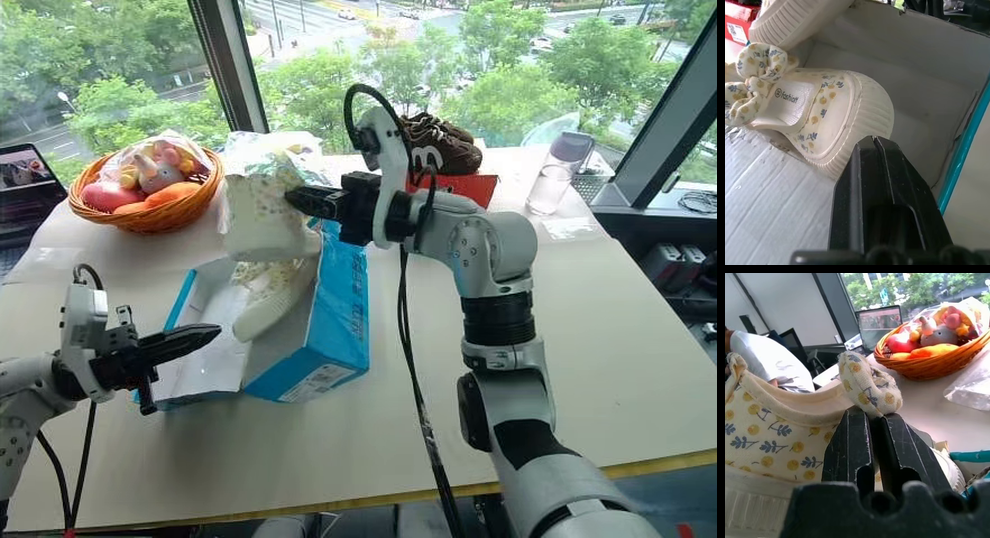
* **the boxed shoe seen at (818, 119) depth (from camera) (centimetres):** 15
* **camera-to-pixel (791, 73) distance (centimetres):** 17
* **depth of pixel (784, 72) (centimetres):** 17
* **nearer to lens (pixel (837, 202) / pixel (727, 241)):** pixel (837, 202)
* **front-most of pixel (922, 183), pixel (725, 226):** pixel (922, 183)
